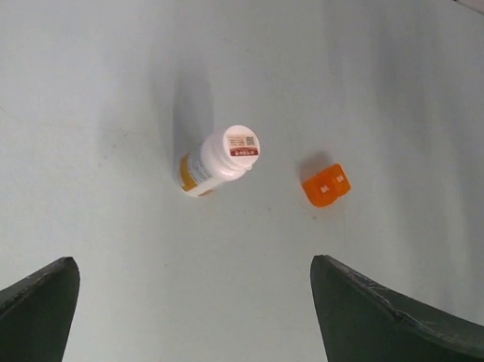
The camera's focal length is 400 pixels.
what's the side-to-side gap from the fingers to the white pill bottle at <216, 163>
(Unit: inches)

right: 0.7

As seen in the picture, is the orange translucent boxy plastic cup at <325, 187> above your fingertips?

yes

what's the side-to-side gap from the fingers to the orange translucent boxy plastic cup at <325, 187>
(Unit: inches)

right: 6.4

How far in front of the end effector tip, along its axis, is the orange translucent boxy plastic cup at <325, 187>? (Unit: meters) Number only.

0.273

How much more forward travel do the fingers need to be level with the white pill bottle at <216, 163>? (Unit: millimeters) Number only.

194

